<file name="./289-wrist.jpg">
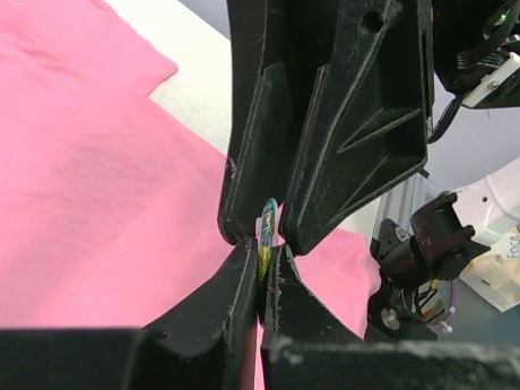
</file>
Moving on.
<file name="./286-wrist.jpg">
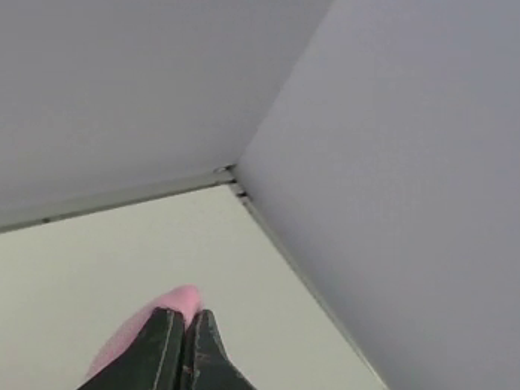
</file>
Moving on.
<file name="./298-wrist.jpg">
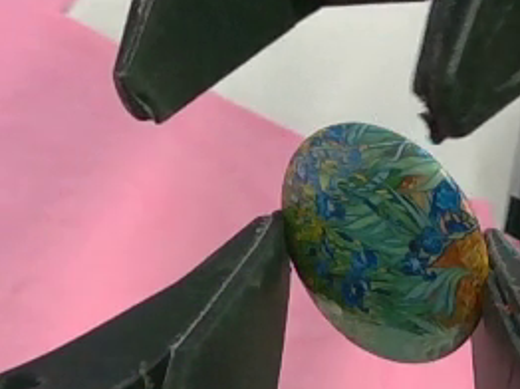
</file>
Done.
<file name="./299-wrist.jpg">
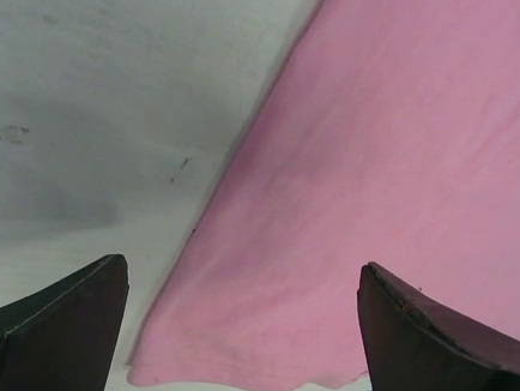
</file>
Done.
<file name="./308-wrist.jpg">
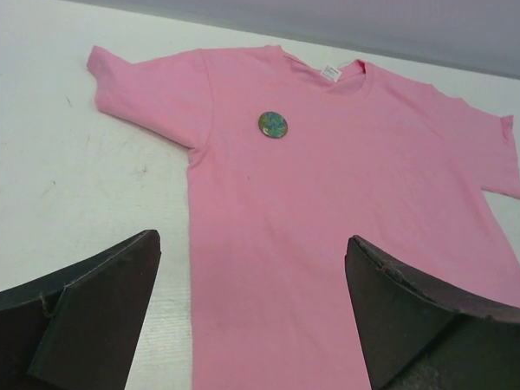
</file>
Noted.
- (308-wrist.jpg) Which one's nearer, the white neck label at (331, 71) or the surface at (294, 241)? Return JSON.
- {"result": "surface at (294, 241)"}
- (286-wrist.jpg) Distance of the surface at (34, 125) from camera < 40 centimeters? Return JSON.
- {"result": false}
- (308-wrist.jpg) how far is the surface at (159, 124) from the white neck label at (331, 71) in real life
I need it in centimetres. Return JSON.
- {"result_cm": 31.0}
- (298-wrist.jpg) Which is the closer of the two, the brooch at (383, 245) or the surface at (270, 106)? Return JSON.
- {"result": "brooch at (383, 245)"}
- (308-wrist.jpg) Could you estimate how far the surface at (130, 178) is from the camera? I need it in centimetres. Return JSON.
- {"result_cm": 39.6}
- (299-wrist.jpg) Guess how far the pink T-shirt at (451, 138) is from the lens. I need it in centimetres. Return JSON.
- {"result_cm": 19.9}
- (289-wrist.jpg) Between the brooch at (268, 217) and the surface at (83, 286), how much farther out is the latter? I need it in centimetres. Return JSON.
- {"result_cm": 24.3}
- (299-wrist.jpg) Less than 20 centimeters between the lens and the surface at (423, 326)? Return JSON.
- {"result": true}
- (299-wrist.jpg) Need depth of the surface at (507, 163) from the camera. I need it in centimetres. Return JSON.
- {"result_cm": 22.2}
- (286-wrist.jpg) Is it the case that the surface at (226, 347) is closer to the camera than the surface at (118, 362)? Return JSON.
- {"result": false}
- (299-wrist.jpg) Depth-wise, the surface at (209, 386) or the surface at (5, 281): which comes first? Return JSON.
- {"result": "surface at (5, 281)"}
